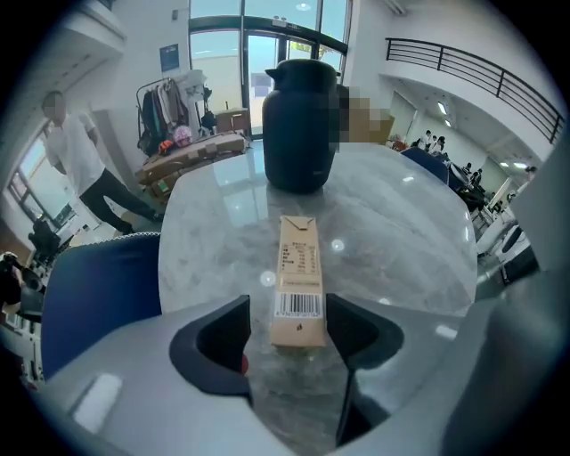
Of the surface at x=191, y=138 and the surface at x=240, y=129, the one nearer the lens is the surface at x=191, y=138.
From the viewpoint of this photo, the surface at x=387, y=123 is 1.8m away.
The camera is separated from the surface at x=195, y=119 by 1.6m.
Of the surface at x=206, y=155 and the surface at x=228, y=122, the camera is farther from the surface at x=228, y=122.
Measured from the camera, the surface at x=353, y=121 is 1.7m away.
